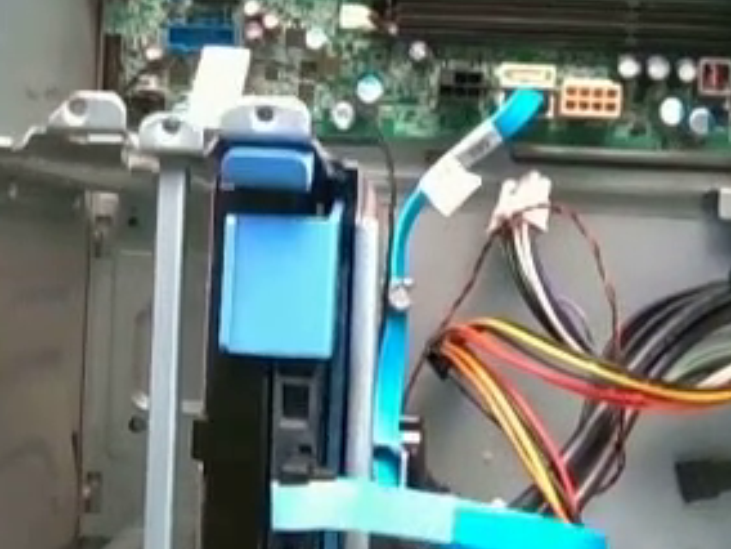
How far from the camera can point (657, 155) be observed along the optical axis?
0.332 m

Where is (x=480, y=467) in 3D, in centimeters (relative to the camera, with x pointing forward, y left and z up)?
(34.7, -3.9, -6.6)

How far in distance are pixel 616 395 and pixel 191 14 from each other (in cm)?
18.0

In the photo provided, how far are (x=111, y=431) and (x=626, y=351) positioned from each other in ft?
0.574

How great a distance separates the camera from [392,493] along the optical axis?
18.3 cm

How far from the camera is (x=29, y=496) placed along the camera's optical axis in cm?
29.3

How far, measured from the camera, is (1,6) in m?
0.265

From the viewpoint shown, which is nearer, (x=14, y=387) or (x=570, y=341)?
(x=14, y=387)

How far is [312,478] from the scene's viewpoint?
197mm

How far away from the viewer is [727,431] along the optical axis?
1.117ft

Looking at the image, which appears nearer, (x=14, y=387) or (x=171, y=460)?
(x=171, y=460)

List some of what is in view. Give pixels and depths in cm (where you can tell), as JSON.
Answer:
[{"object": "disk", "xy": [256, 488], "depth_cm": 19.8}, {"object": "metal drive cage", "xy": [42, 413], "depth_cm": 30.5}, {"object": "flat light-blue cable", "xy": [441, 524]}]

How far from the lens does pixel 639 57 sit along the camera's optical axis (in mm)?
323

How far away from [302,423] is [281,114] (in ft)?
0.195

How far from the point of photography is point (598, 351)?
13.43 inches

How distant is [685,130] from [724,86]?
0.70 inches

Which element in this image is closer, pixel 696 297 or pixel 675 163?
pixel 696 297

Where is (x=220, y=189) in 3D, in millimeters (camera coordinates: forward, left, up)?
(195, 28, 16)
